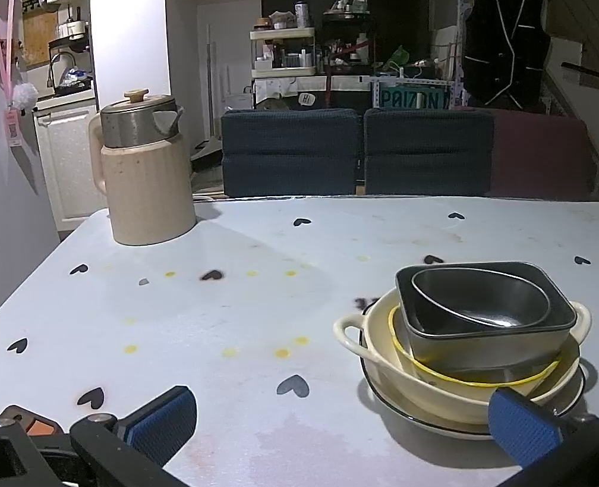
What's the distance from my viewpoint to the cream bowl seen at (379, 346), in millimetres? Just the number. 332
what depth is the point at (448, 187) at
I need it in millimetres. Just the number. 1140
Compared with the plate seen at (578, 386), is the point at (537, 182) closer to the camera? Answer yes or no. no
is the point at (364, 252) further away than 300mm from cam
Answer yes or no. yes
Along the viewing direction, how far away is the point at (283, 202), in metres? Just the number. 0.771
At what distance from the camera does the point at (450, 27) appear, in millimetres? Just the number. 1892
